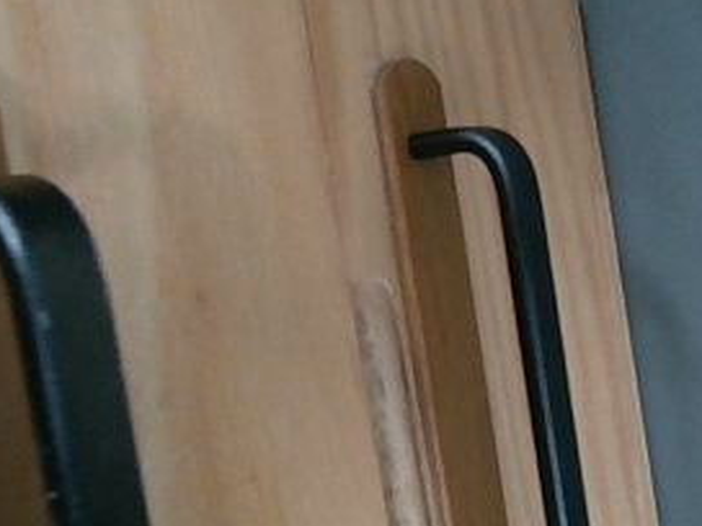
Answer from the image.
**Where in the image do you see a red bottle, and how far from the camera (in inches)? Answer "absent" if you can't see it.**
absent

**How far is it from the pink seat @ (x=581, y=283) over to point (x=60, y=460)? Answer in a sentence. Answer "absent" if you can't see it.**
absent

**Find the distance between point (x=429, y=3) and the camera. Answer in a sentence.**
The camera's distance to point (x=429, y=3) comes out to 11.6 inches.

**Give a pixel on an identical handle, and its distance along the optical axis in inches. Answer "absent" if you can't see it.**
(x=540, y=416), 10.9 inches

